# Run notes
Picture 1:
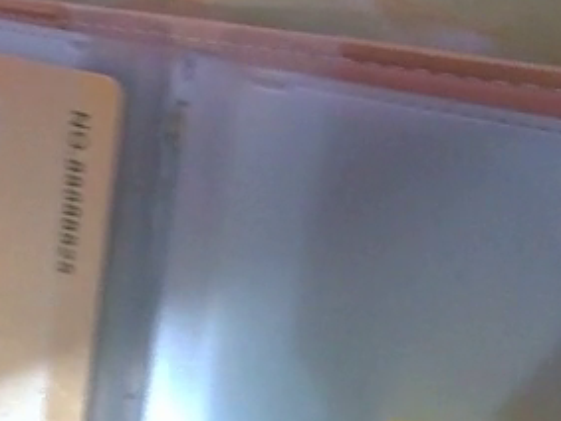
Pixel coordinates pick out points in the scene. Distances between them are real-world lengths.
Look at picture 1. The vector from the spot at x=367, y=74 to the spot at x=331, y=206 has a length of 0.7 in.
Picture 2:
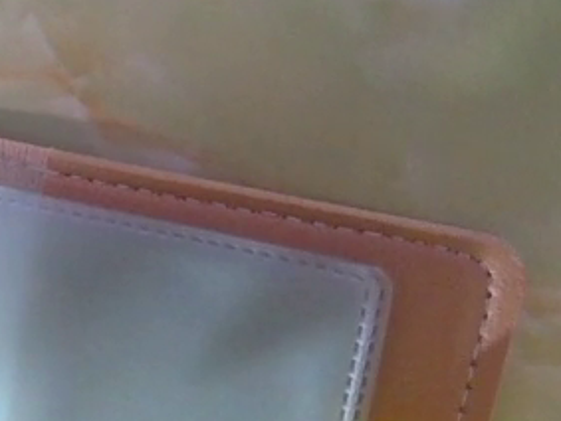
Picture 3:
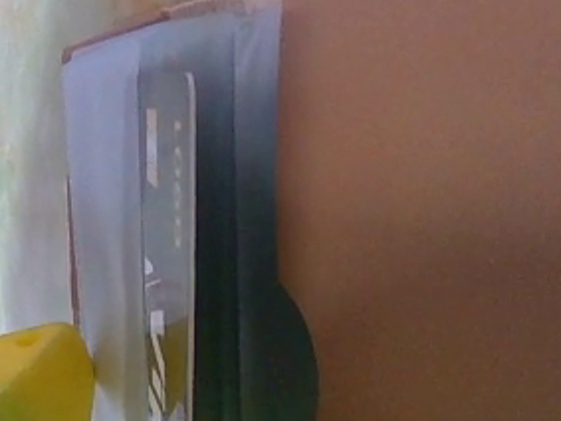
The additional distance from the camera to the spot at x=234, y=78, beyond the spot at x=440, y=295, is 1.3 in.
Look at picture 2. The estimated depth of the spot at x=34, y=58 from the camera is 3.9 in.
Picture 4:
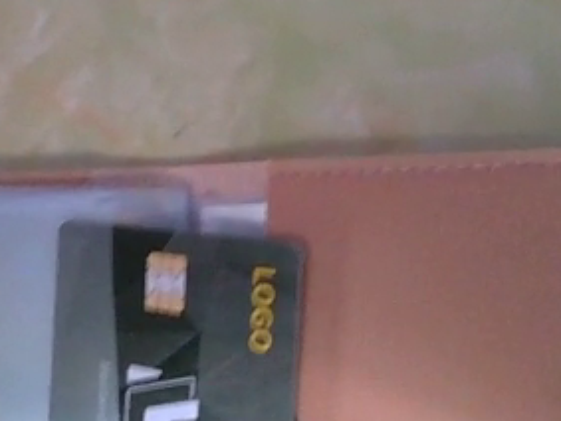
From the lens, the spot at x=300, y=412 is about 5.7 in away.
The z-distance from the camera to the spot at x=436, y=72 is 5.6 in.
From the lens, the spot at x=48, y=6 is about 6.9 in away.
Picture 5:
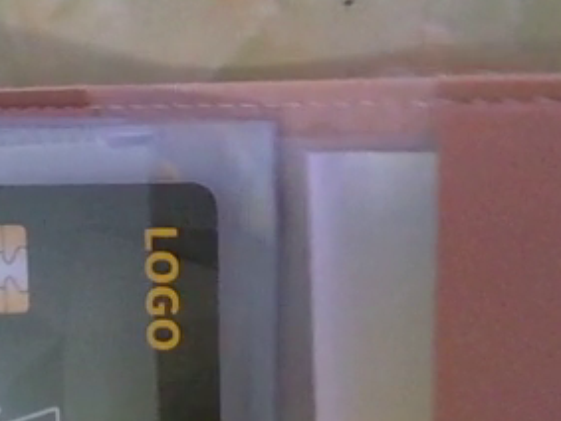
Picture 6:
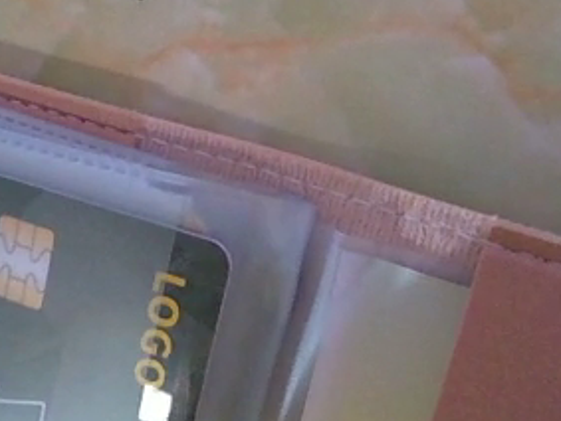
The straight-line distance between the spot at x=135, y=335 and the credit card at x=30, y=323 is 0.6 in.
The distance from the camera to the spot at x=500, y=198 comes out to 3.6 in.
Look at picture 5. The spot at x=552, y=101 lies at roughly 3.4 in from the camera.
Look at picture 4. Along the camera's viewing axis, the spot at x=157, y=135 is 6.5 in out.
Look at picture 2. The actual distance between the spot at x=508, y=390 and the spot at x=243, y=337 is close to 1.3 in.
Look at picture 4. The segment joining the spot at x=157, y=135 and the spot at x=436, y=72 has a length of 2.3 in.
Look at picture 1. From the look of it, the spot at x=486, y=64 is 3.8 in from the camera.
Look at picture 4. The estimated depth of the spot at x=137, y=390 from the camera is 6.1 in.
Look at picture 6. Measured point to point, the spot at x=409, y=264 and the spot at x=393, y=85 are 0.8 in apart.
